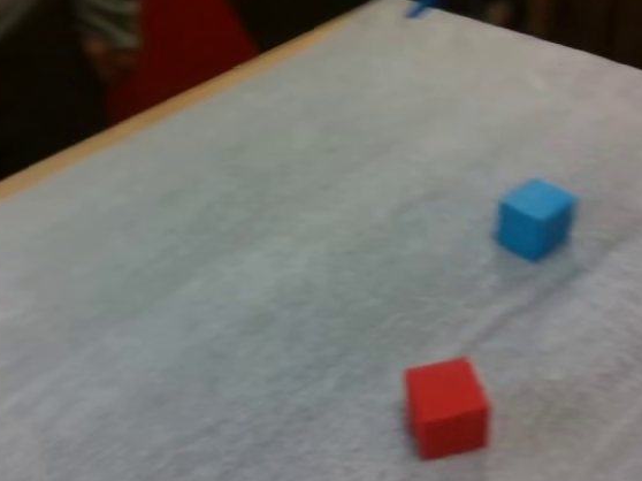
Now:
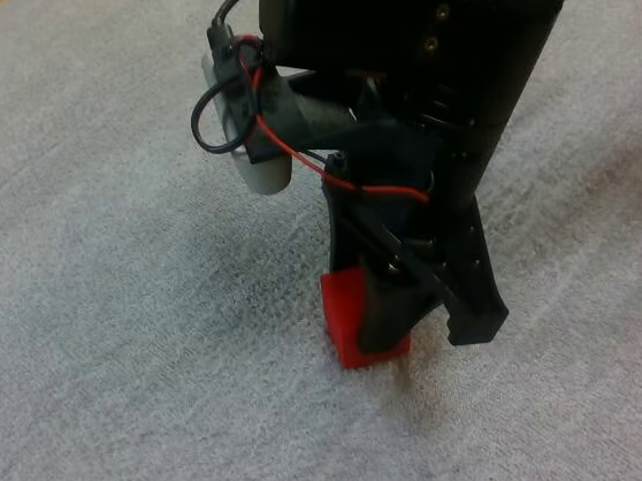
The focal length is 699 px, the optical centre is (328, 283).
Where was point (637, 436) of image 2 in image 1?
out of view
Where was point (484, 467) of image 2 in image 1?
out of view
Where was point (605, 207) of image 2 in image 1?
out of view
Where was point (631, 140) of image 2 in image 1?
out of view
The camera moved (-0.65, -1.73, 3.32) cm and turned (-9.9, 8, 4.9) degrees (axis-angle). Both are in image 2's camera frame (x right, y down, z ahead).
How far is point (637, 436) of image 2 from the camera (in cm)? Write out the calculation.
Same point in image 1: out of view, so can't triangulate
Depth ≈ 34.7 cm
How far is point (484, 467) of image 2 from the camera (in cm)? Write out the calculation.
Same point in image 1: out of view, so can't triangulate
Depth ≈ 34.2 cm
